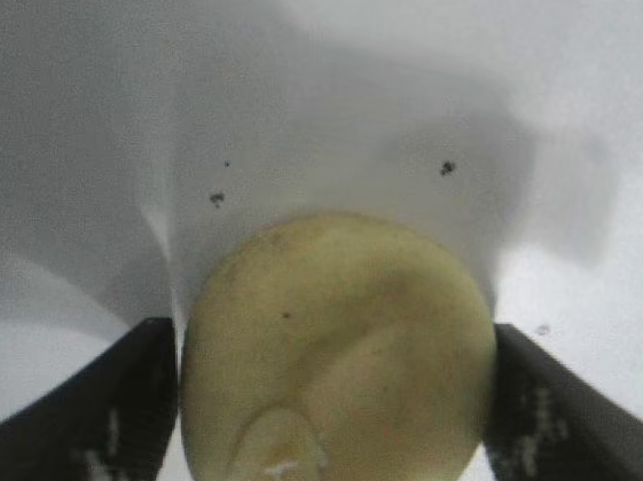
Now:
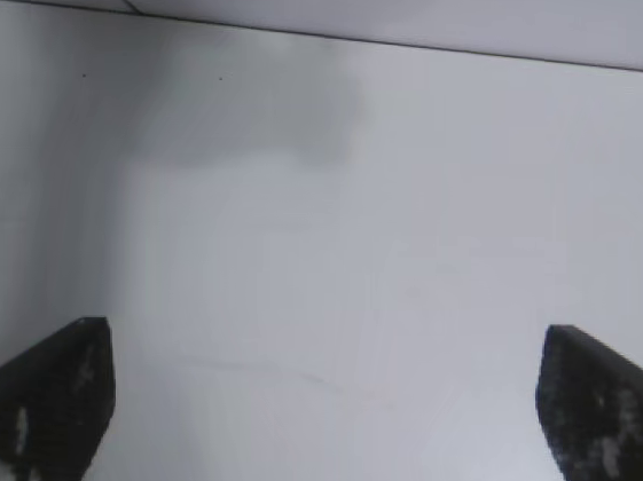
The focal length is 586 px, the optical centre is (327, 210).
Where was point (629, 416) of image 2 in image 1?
on the gripper
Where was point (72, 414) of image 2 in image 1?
on the gripper
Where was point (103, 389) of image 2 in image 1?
on the gripper
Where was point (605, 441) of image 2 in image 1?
on the gripper
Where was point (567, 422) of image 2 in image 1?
on the gripper
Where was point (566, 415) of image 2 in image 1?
on the gripper
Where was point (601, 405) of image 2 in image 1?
on the gripper
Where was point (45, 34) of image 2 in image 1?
out of view
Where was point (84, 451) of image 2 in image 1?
on the gripper
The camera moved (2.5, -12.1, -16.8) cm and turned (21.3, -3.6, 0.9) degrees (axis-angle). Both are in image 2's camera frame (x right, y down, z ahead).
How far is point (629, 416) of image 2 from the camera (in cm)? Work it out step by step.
Match in image 1: it moves with the camera, so can't triangulate
Depth ≈ 9.2 cm
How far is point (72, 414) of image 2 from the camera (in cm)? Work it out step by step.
Match in image 1: it moves with the camera, so can't triangulate
Depth ≈ 10.3 cm
